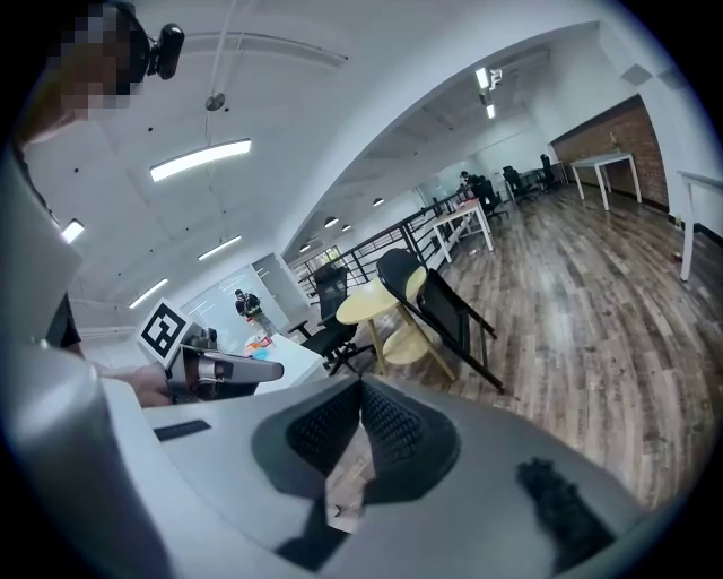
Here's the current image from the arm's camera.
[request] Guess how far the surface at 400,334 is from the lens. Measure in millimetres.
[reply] about 1266 millimetres
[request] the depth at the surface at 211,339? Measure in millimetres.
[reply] about 205 millimetres
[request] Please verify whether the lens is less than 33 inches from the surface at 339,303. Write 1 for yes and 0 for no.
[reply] 0
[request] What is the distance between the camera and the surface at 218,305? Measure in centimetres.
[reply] about 409.7 centimetres
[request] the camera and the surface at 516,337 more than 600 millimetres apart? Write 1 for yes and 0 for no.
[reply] 1
